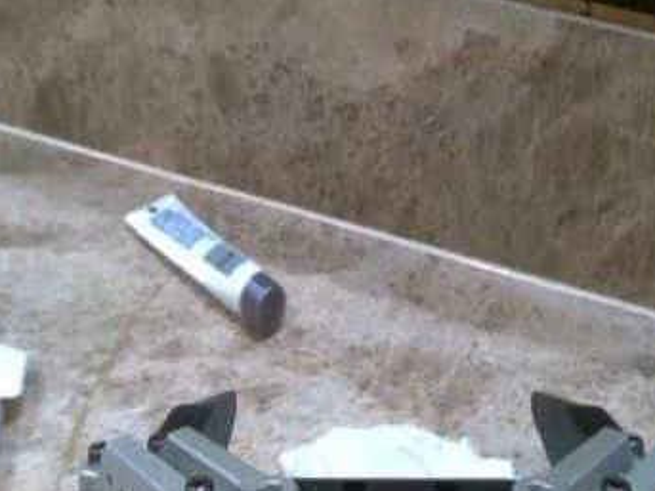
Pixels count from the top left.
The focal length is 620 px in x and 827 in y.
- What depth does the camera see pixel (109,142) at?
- 16.9 in
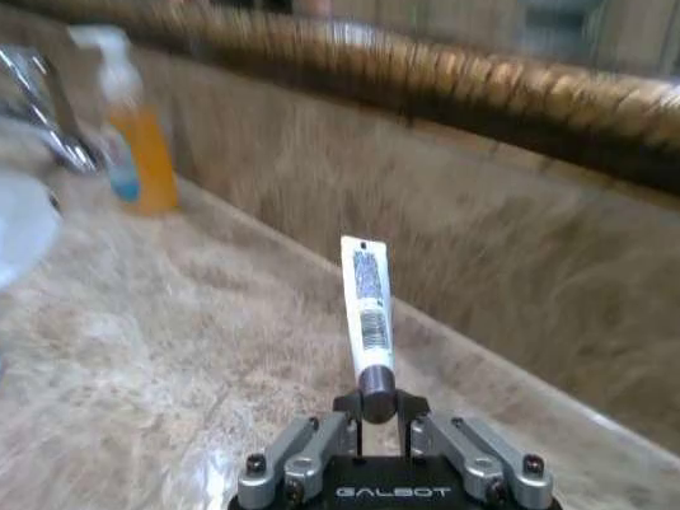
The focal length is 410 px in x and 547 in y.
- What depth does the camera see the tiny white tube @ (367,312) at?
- 9.7 in
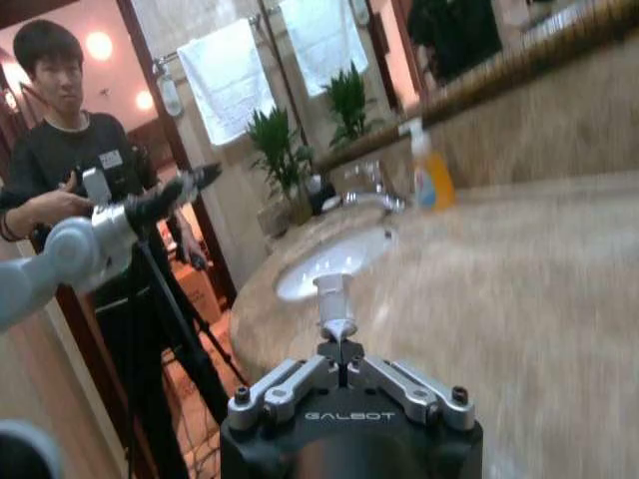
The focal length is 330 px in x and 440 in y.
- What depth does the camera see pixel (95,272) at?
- 23.9 in
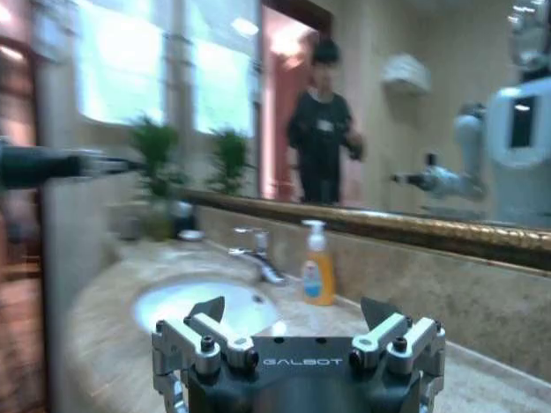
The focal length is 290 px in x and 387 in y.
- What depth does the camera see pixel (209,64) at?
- 70.5 in
